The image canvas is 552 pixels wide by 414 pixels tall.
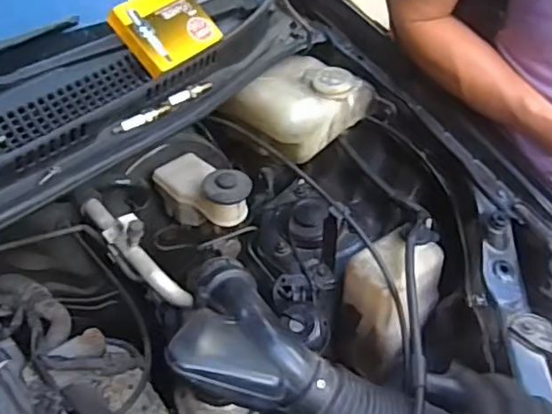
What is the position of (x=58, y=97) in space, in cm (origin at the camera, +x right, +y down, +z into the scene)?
(-24.6, -12.5, 68.5)

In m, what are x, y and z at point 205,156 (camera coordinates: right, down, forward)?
(-0.108, -0.079, 0.932)

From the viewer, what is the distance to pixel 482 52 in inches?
29.01

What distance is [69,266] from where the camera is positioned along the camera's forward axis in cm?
93.3

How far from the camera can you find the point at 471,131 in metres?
0.807

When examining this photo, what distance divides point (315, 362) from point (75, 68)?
1.394 feet

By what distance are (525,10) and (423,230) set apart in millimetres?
301

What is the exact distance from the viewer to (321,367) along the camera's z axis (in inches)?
23.97

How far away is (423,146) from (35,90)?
50.2 cm

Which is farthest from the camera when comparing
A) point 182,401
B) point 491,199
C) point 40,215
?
point 40,215

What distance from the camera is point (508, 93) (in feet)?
2.391

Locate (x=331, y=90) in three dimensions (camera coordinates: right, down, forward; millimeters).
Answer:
(75, -159, 823)

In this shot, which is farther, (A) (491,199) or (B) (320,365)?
(A) (491,199)

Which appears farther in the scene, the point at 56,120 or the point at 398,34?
the point at 398,34

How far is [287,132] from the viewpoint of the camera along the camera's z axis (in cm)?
81.6

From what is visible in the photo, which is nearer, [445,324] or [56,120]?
[56,120]

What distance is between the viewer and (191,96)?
70.8 cm

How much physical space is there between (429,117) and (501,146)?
0.101 meters

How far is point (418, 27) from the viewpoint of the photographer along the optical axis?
746 millimetres

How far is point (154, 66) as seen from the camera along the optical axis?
696 mm

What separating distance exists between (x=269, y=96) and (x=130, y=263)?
11.53 inches

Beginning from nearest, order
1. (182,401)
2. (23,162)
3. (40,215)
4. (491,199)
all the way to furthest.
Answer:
(23,162) → (182,401) → (491,199) → (40,215)

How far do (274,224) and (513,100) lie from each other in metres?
0.374
